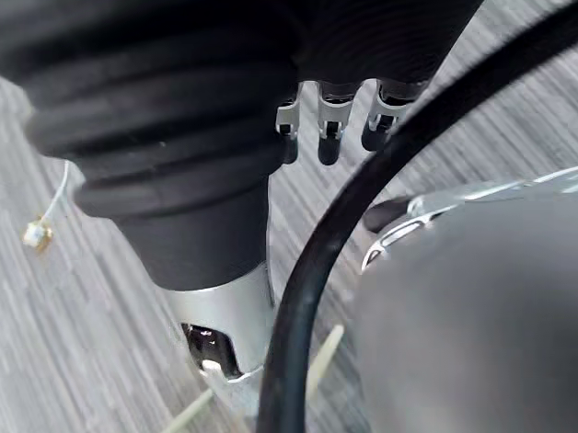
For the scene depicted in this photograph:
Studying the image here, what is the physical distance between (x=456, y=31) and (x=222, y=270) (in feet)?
0.273

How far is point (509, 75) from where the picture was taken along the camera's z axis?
72mm

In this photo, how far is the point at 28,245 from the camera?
106.5 centimetres

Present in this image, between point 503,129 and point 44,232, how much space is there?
1435 mm

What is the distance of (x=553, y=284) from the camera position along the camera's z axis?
5.31 inches

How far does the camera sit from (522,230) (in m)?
0.157

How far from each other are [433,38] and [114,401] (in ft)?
3.732

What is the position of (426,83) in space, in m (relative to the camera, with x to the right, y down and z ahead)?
(0.050, -0.049, 0.105)

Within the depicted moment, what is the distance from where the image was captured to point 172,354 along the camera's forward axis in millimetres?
755

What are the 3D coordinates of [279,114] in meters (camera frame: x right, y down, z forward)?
(-0.004, -0.043, 0.119)

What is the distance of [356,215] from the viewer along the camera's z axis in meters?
0.065

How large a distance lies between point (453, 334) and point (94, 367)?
3.649ft

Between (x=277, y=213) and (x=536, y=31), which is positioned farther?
(x=277, y=213)

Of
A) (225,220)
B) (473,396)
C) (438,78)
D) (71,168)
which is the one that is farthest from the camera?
(71,168)

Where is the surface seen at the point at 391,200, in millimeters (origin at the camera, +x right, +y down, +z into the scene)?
(212, -32, 583)

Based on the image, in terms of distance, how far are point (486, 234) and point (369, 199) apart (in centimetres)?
13.0

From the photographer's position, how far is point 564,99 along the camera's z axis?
0.498m

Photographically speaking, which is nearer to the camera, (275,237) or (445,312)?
(445,312)

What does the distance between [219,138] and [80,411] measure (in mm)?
1277

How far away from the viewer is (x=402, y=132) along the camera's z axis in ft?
0.250

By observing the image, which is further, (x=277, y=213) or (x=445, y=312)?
(x=277, y=213)

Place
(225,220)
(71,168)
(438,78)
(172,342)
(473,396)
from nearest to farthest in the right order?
(225,220)
(473,396)
(438,78)
(172,342)
(71,168)

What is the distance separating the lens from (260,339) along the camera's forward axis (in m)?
0.075
